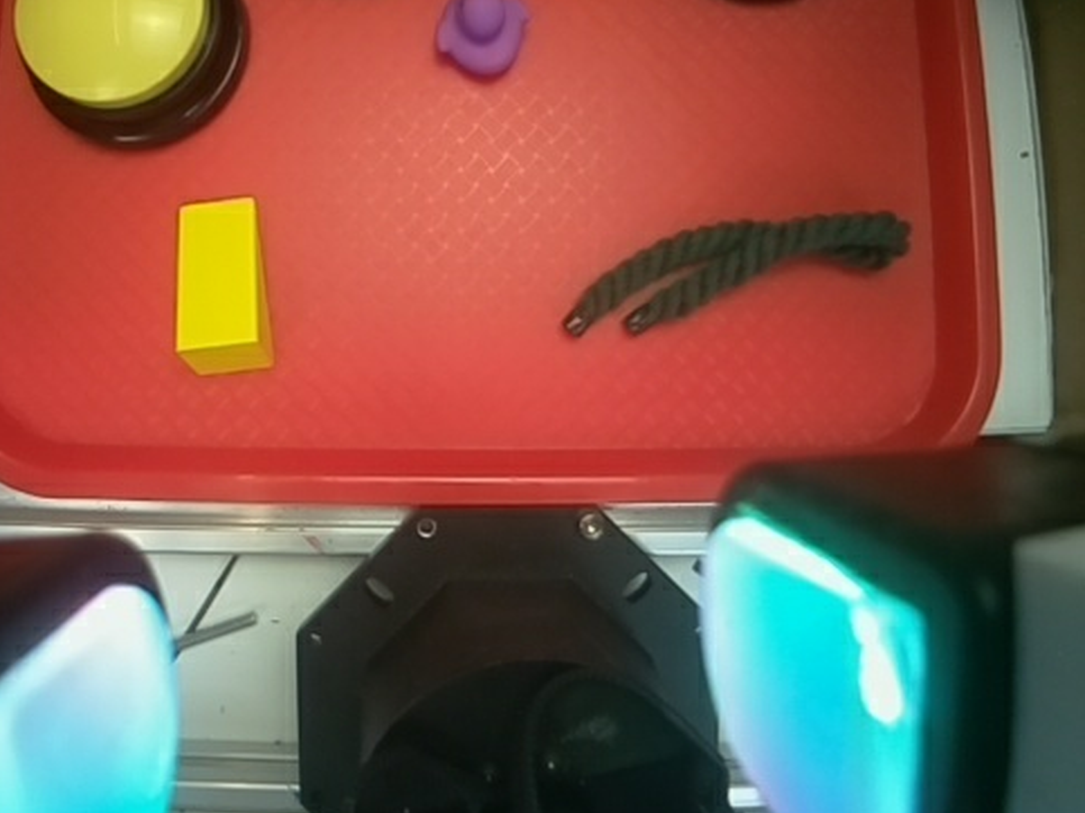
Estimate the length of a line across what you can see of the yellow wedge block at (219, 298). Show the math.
Real span ≈ 6.2 cm
Edges: (209, 203), (227, 372)
Apparent span = √((227 − 209)² + (372 − 203)²) = 170 px
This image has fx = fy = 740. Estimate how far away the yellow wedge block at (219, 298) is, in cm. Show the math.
Distance from the camera = focal length × real span ÷ apparent span = 740 × 6.2 ÷ 170 = 27.0 cm
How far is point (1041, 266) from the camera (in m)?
0.295
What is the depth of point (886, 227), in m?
0.278
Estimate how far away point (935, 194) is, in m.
0.289
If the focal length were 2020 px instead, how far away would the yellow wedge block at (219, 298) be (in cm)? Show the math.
Distance from the camera = focal length × real span ÷ apparent span = 2020 × 6.2 ÷ 170 = 73.7 cm
